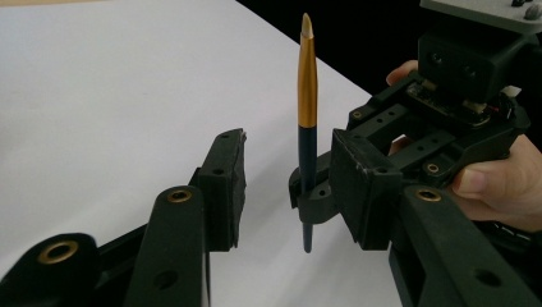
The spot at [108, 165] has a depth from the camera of 8.4 inches.
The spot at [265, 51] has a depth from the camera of 17.6 inches.
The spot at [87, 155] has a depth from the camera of 8.3 inches.
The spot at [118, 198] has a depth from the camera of 7.8 inches.
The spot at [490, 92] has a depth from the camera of 5.3 inches.
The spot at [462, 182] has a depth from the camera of 5.6 inches.
